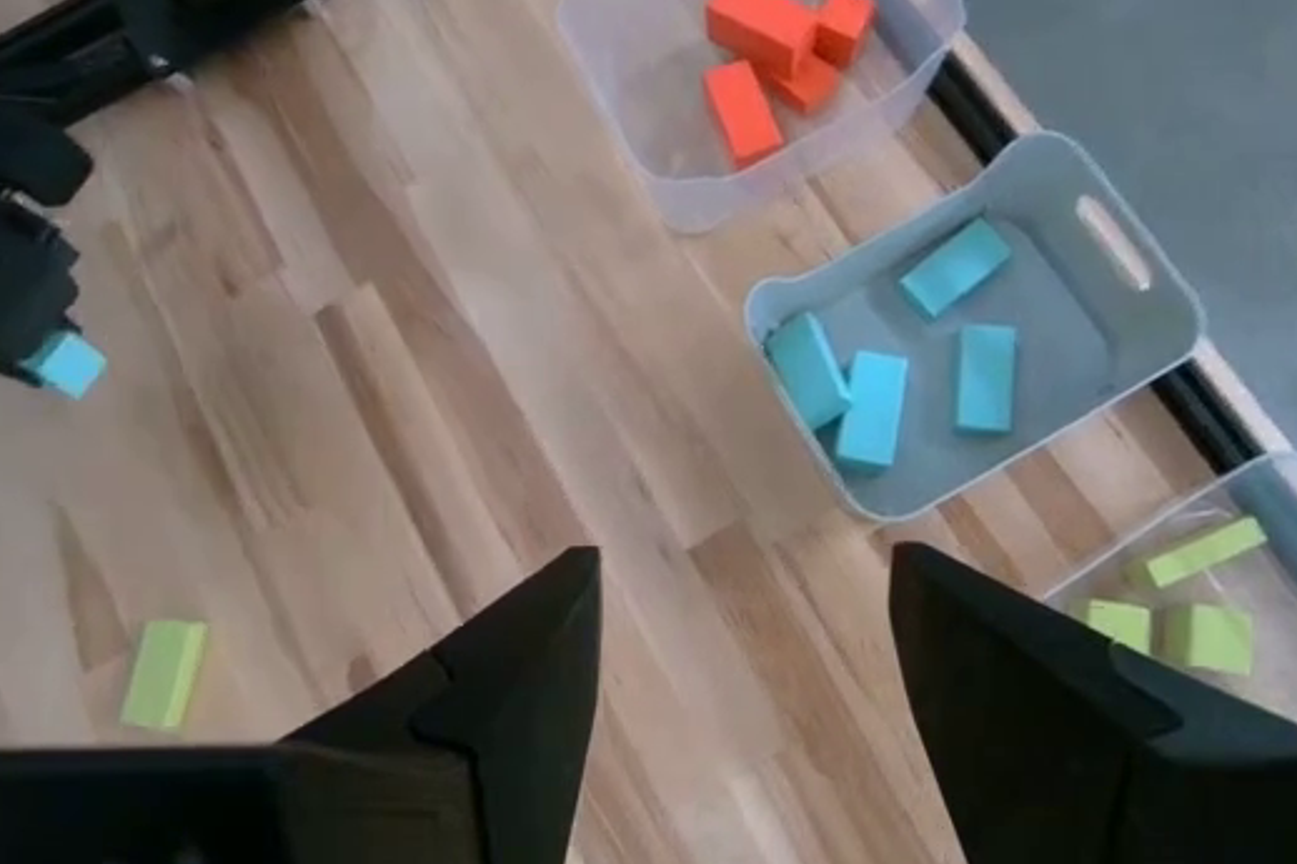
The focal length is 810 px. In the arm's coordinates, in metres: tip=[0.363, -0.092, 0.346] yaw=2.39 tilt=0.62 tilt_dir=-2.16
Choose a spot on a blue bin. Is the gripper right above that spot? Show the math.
Blue bin: at (1115, 246)
Going straight down, the gripper lands at: (772, 630)
Offset right in the picture ≈ 0.183 m
Offset up in the picture ≈ 0.192 m
Picture right, in the arm's axes = (cos(yaw), sin(yaw)) = (cos(2.39), sin(2.39)) = (-0.731, 0.683)
Picture up, in the arm's axes = (-sin(yaw), cos(yaw)) = (-0.683, -0.731)
Move = offset right * picture right + offset up * picture up = 0.183 * (-0.731, 0.683) + 0.192 * (-0.683, -0.731) = (-0.265, -0.015) m
Target = tip + move = (0.363, -0.092) + (-0.265, -0.015) = (0.098, -0.107) m
Distance to move = sqrt((-0.265)^2 + (-0.015)^2) = 0.265 m
Lined up (within 0.02 m)? 0.265 >= 0.02, so no
